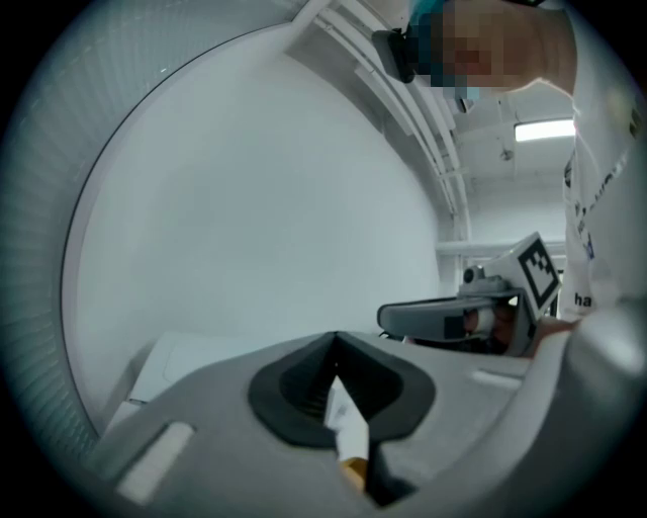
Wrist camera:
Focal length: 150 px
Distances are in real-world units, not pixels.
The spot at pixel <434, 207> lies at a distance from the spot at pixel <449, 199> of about 35 centimeters.
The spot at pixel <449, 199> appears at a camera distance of 210 centimeters.
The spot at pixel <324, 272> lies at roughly 74 centimeters from the camera.
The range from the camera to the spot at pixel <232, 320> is 46 centimeters.
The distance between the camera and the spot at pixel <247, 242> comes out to 51 centimeters.
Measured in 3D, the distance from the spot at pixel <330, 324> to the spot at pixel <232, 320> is 47 centimeters.
